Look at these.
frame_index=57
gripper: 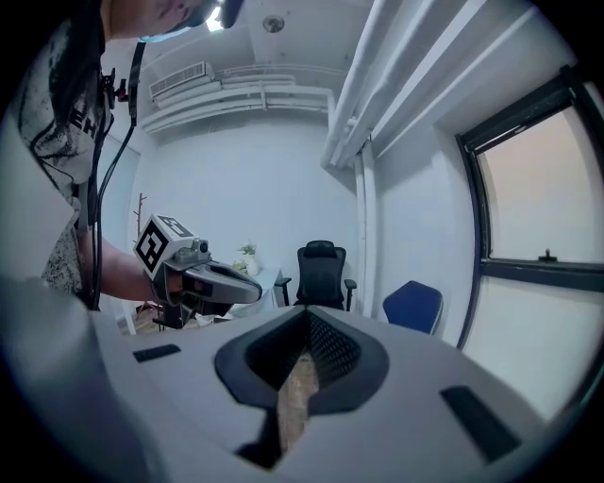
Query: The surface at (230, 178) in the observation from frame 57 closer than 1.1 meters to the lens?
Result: no
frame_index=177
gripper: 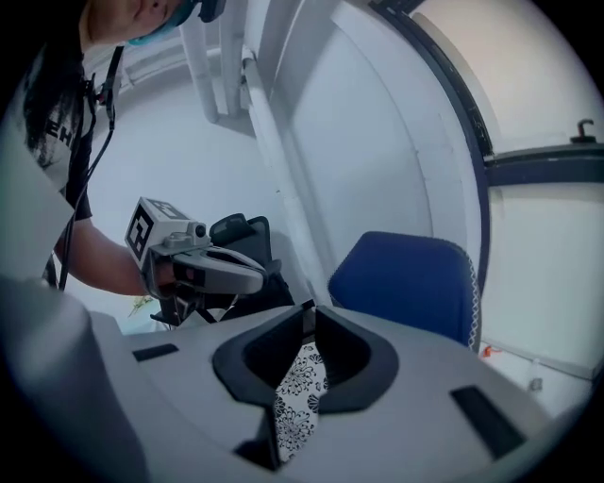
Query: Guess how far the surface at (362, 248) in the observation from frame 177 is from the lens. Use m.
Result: 0.39 meters
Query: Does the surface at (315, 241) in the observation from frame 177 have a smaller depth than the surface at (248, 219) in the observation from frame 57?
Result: yes
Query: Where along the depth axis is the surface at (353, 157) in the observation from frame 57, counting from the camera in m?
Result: 1.37 meters
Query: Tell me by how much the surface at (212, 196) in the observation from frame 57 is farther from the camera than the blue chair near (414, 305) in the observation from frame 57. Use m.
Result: 0.94 meters
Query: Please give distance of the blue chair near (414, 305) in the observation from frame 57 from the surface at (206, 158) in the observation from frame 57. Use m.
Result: 2.58 meters
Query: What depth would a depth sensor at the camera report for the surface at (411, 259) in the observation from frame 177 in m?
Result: 0.24 meters
